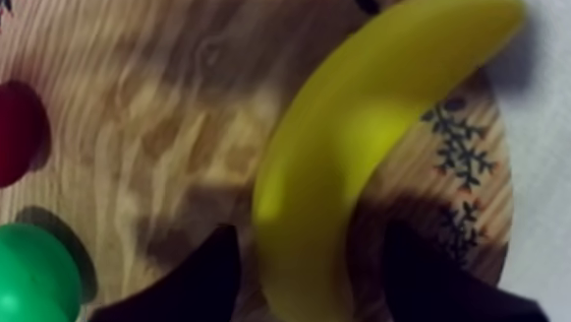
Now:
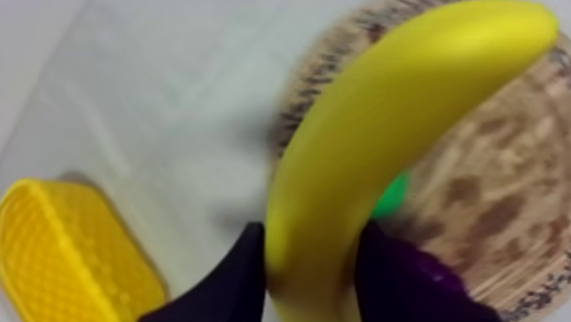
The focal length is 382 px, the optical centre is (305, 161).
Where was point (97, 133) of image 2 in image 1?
out of view
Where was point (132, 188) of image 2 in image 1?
out of view
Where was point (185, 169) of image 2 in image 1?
out of view
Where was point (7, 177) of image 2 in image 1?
out of view
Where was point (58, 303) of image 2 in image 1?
out of view
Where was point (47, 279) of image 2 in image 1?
out of view
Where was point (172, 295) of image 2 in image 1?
out of view
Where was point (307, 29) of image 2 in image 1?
out of view
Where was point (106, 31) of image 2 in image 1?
out of view
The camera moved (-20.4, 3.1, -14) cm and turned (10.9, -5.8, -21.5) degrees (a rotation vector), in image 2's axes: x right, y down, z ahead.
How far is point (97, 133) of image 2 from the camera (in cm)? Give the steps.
In image 1: out of view, so can't triangulate
Depth by eye ≈ 41.6 cm
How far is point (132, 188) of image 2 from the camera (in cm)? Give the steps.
In image 1: out of view, so can't triangulate
Depth by eye ≈ 40.6 cm
